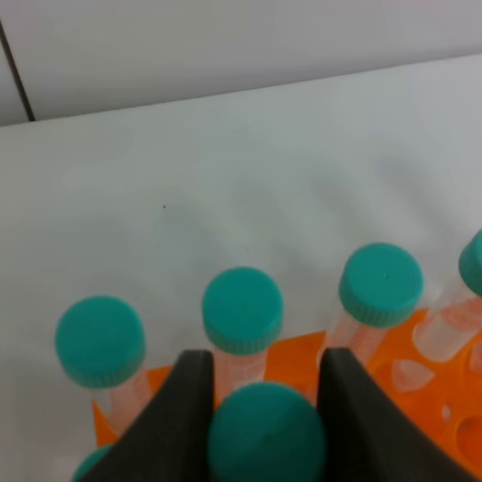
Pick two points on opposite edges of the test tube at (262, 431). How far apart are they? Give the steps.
Physical size ≈ 1.9 cm
Edges: (209, 431), (323, 431)
Size in the image = 323 - 209 = 114 px
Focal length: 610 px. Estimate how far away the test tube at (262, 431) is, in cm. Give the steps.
Distance from the camera = focal length · physical size / size in the image = 610 · 1.9 / 114 = 10.2 cm
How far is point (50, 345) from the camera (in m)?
0.261
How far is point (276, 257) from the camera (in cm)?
29.3
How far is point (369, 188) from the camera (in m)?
0.319
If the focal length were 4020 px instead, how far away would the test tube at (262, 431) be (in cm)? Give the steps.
Distance from the camera = focal length · physical size / size in the image = 4020 · 1.9 / 114 = 67.0 cm
